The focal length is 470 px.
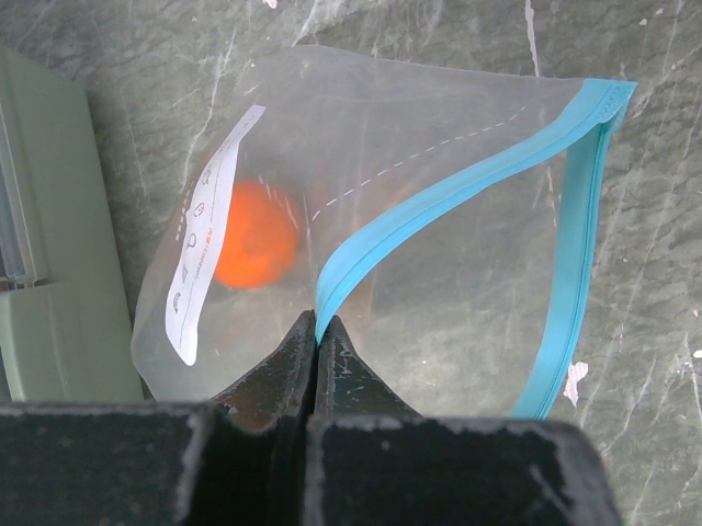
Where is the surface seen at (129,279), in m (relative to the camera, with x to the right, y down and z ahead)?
(-0.188, 0.014, 0.397)

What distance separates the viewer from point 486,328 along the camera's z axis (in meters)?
0.35

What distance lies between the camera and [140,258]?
39.4cm

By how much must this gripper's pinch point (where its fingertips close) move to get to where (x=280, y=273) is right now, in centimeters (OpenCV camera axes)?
(-4.2, -1.1, 18.9)

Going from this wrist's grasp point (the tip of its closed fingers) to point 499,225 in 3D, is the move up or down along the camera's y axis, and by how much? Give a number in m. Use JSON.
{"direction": "up", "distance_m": 0.046}

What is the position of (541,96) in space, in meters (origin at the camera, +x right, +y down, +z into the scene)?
(0.130, -0.114, 0.325)

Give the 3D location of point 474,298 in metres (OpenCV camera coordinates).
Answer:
(0.091, 0.026, 0.350)

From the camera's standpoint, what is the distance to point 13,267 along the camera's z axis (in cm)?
28.1

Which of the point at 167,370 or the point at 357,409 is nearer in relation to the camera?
the point at 357,409

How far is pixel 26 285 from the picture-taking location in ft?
0.93

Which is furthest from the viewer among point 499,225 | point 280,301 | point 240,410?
point 280,301

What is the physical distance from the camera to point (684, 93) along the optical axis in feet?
1.03

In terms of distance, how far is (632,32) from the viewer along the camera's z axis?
31.5cm

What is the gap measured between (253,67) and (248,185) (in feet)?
0.34

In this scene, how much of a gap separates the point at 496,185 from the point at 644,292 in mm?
126

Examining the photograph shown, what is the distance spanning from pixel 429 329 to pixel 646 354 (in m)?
0.15

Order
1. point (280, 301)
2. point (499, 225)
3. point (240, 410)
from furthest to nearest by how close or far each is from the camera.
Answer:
point (280, 301)
point (499, 225)
point (240, 410)

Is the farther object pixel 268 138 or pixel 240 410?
pixel 268 138

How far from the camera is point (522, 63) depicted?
1.077 ft

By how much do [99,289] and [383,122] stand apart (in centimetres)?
24.7

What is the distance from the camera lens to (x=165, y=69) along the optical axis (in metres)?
0.37

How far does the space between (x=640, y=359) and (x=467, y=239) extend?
0.15 meters

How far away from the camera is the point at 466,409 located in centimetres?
35.9

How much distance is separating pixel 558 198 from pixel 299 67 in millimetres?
211

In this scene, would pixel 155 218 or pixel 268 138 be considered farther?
pixel 155 218

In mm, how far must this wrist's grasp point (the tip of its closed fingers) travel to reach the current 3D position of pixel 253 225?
174

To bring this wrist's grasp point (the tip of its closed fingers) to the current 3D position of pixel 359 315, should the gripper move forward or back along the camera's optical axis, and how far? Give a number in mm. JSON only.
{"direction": "forward", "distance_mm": 218}
